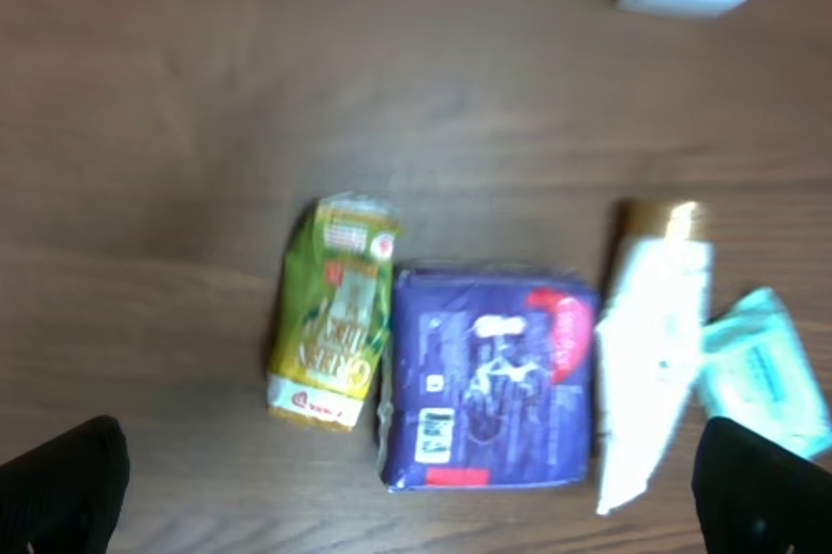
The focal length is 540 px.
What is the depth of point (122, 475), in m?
0.09
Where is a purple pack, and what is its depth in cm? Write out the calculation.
Position in the image: (485, 403)
Edges: (485, 487), (490, 269)
Size in pixels = √((490 - 485)² + (487 - 269)²) = 218 px
Physical size ≈ 12.7 cm
Distance = focal length · physical size / size in pixels = 540 · 12.7 / 218 = 31.5 cm
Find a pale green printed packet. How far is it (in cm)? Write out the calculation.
Position in the image: (758, 387)
Edges: (706, 408), (808, 363)
Size in pixels = √((808 - 706)² + (408 - 363)²) = 111 px
Physical size ≈ 7.8 cm
Distance = focal length · physical size / size in pixels = 540 · 7.8 / 111 = 37.9 cm
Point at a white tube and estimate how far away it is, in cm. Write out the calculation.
Position in the image: (658, 296)
Edges: (633, 498), (665, 203)
Size in pixels = √((665 - 633)² + (498 - 203)²) = 297 px
Physical size ≈ 20.2 cm
Distance = focal length · physical size / size in pixels = 540 · 20.2 / 297 = 36.7 cm
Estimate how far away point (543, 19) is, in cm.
36.0
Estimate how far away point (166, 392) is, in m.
0.33
